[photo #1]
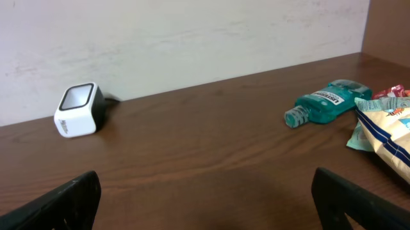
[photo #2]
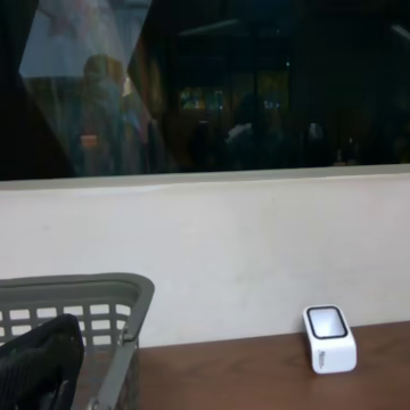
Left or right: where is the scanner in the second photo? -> right
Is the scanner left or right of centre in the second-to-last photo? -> left
